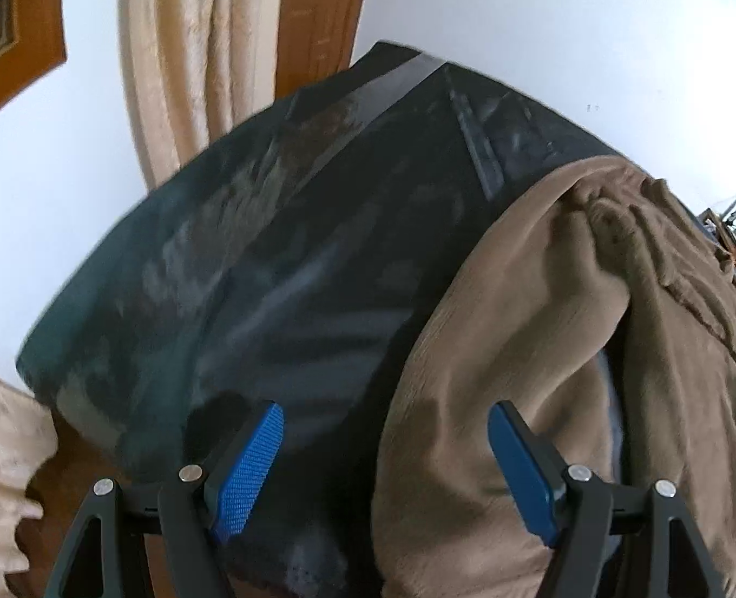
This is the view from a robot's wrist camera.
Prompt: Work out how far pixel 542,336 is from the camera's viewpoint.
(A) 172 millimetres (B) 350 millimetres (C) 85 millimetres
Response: A

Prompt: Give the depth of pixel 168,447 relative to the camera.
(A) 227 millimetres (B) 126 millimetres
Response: B

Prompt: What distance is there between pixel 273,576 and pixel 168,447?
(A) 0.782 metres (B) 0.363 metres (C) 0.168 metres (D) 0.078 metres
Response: D

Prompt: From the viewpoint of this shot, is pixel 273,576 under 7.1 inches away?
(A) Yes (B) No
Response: A

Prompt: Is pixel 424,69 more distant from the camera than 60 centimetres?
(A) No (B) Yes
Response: A

